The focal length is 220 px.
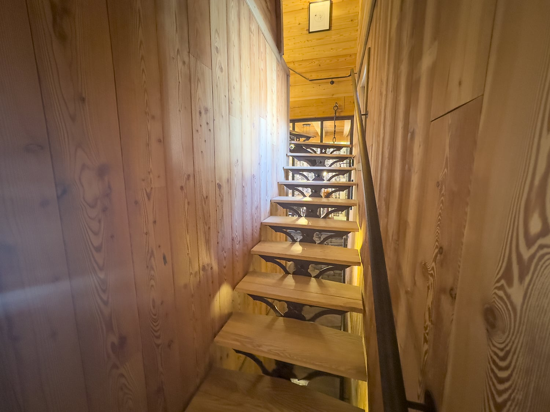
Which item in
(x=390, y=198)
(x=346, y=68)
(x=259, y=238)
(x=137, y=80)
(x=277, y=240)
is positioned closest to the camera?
(x=137, y=80)

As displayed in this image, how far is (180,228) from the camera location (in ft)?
3.57

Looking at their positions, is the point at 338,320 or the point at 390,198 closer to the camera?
the point at 390,198

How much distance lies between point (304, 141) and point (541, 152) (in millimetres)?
5252

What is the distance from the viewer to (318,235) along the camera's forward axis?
3.06 m

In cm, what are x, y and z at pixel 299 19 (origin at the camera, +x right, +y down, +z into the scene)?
(43, -332, 389)

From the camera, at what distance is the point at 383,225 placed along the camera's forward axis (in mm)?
1157

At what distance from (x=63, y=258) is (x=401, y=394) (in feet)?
2.87

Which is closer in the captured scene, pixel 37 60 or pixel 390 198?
pixel 37 60

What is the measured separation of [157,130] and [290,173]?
312 centimetres

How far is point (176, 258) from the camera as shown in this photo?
1067mm

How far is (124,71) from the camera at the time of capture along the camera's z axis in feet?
2.55

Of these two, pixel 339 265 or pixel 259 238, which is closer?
pixel 339 265

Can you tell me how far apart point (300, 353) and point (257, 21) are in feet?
8.67

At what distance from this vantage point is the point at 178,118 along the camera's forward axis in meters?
1.04

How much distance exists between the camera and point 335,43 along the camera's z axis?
3891 mm

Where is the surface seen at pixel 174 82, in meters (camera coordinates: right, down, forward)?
(-0.46, -0.57, 1.01)

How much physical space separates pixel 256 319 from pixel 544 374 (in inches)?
60.4

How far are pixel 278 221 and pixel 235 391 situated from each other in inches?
51.7

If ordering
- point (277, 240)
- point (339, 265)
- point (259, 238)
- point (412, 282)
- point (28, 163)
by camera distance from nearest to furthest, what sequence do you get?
point (28, 163)
point (412, 282)
point (339, 265)
point (259, 238)
point (277, 240)

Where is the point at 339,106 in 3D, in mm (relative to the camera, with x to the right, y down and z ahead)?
(1327, -2053, 4500)

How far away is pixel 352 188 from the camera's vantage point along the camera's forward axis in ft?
12.6

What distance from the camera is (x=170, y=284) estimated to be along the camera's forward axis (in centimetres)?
104
